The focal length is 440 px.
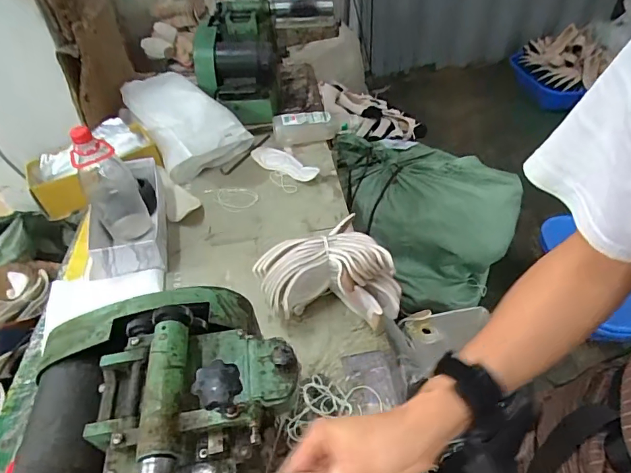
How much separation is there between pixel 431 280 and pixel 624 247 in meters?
1.04

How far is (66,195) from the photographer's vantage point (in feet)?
3.28

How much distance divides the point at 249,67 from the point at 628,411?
3.741 ft

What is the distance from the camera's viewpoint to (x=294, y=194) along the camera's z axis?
104.3 centimetres

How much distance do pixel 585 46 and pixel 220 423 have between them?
2.76 meters

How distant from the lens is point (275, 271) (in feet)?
2.38

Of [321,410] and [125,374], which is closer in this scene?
[125,374]

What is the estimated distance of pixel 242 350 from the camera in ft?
1.58

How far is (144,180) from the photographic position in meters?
1.01

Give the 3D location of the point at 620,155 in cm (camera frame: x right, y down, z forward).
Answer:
(20.4, -5.4, 28.4)

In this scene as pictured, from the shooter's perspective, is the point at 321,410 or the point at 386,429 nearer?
the point at 386,429

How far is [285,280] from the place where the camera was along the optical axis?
0.70 meters

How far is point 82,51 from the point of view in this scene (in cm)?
108.5

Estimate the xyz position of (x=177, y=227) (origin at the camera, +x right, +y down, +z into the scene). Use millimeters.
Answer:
(-297, -19, 956)

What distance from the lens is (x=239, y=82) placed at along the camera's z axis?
1.20 metres

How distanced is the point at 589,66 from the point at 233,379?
8.917 feet

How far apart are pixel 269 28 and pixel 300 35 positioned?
0.10 meters

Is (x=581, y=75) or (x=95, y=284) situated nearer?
(x=95, y=284)

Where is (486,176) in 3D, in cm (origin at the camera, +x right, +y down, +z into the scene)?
(48.0, -16.7, 120.3)

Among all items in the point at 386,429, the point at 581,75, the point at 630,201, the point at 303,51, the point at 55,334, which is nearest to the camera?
the point at 630,201

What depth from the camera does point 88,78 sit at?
112.6 centimetres

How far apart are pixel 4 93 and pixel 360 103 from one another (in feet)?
3.89

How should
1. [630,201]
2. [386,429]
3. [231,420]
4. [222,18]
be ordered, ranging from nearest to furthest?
1. [630,201]
2. [386,429]
3. [231,420]
4. [222,18]
